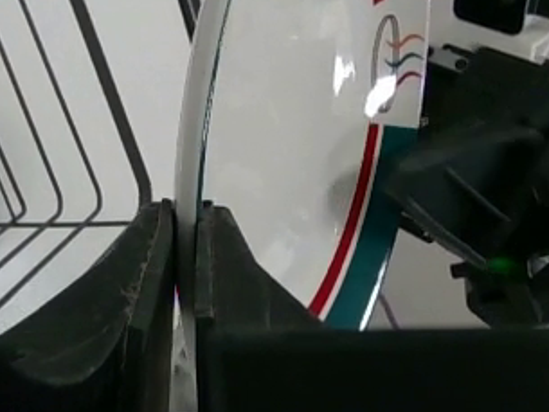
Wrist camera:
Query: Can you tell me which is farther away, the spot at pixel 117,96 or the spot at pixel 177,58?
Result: spot at pixel 177,58
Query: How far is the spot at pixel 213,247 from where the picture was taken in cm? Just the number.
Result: 11.3
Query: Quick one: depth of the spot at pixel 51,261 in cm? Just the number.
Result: 53.0
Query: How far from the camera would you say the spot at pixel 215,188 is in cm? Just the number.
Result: 18.9
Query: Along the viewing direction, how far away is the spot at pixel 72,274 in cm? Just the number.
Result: 55.5
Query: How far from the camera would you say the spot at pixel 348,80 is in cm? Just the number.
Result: 25.6
